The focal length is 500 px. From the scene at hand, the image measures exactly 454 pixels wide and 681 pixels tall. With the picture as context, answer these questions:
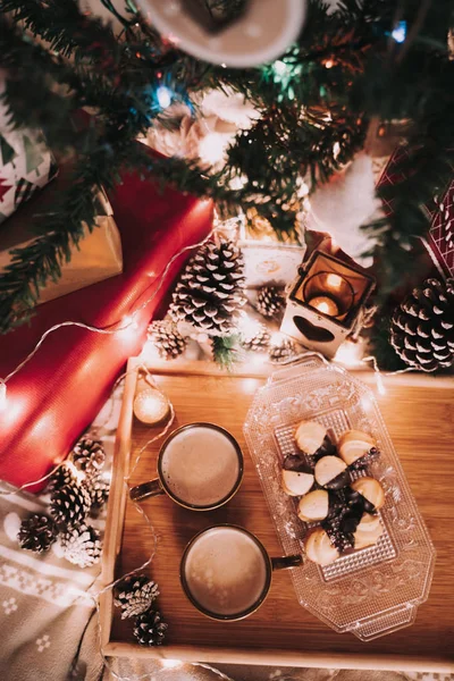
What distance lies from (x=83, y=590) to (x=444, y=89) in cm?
89

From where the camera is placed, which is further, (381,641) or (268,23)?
(381,641)

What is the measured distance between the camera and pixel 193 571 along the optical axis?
27.2 inches

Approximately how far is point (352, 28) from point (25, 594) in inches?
37.7

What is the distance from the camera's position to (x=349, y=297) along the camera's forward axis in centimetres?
85

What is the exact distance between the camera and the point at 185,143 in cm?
89

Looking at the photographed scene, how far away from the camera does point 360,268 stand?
841 mm

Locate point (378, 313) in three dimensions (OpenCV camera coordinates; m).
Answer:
(0.28, -0.05, 0.93)

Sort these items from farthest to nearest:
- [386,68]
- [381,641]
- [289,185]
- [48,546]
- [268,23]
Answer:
1. [48,546]
2. [381,641]
3. [289,185]
4. [386,68]
5. [268,23]

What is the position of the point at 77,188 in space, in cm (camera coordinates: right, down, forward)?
(-16, -16, 53)

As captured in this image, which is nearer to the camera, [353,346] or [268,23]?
[268,23]

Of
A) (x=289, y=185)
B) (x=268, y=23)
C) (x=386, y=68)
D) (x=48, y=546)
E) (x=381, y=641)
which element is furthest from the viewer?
(x=48, y=546)

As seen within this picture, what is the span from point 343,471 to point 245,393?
20 centimetres

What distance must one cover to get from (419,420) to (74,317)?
58cm

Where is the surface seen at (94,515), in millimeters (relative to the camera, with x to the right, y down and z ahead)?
(-234, 310, 889)

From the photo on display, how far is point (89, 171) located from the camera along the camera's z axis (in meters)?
0.52

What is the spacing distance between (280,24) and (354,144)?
20 cm

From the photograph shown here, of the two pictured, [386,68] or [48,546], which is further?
[48,546]

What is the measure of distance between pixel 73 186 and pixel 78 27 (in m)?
0.17

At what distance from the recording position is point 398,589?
2.39ft

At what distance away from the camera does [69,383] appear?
0.76m

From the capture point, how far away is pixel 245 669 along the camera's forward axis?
85 centimetres

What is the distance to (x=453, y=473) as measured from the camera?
800 millimetres
